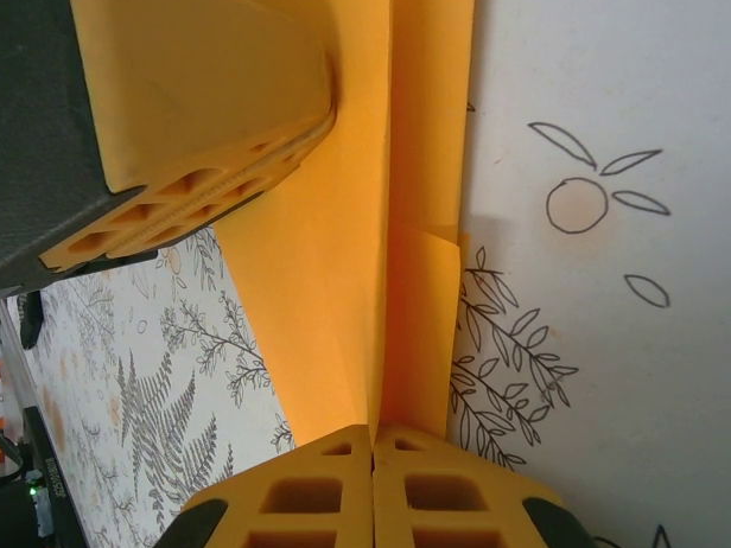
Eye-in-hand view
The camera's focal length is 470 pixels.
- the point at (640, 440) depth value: 0.062 m
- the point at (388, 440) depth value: 0.082 m
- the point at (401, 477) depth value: 0.070 m
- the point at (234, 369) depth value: 0.142 m
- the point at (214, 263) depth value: 0.146 m
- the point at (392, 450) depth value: 0.078 m
